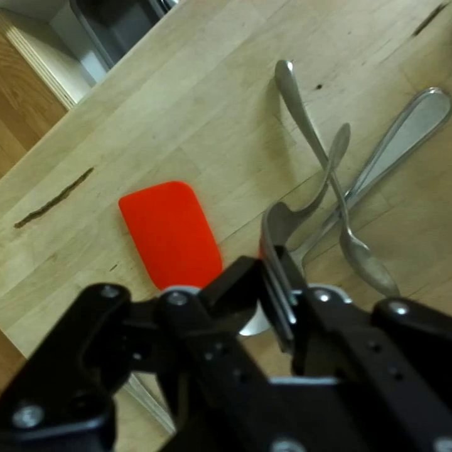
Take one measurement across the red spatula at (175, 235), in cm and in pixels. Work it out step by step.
True span ≈ 5.6 cm
Edge pixels: (138, 252), (208, 222)
Apparent span = √((208 - 138)² + (252 - 222)²) = 76 px
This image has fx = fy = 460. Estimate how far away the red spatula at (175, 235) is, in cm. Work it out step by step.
Depth = focal length · true span / apparent span = 460 · 5.6 / 76 = 33.9 cm
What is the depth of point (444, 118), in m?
0.272
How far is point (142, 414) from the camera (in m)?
0.114
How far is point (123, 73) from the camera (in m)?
0.306
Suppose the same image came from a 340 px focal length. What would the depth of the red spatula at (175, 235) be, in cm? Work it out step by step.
Depth = focal length · true span / apparent span = 340 · 5.6 / 76 = 25.1 cm
